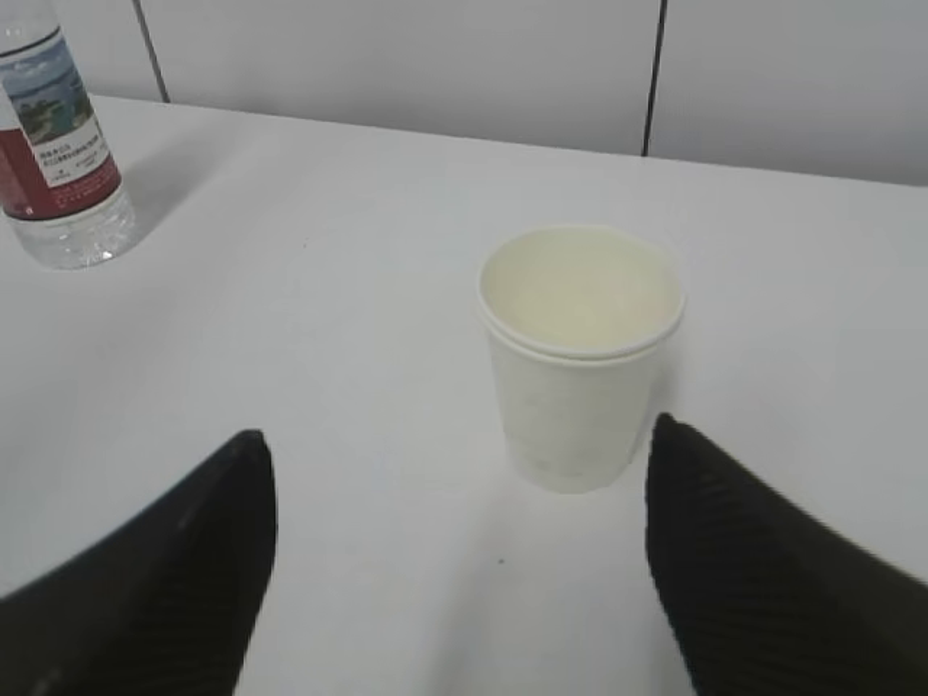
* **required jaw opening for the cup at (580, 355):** 6.1 cm
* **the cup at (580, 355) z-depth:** 22.6 cm
